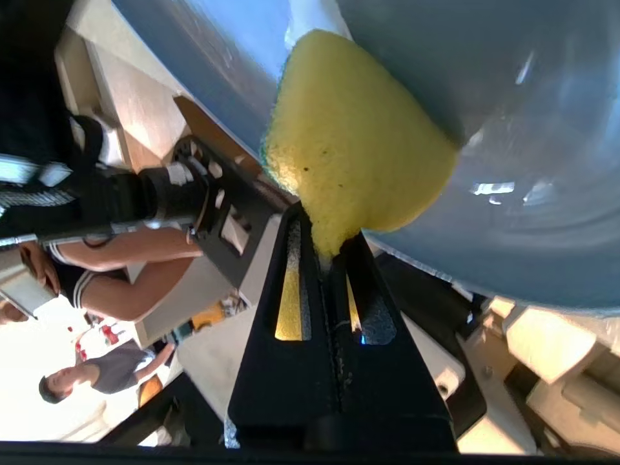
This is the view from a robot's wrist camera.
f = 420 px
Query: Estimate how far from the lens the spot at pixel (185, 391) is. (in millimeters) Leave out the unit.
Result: 284
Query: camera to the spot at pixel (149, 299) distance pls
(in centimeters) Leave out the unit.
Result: 138.9
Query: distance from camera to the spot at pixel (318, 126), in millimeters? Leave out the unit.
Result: 114
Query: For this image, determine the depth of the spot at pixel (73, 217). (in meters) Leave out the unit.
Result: 0.437
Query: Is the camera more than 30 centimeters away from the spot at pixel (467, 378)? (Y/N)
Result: Y
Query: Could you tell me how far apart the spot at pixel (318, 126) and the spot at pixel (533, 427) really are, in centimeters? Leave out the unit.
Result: 40.6
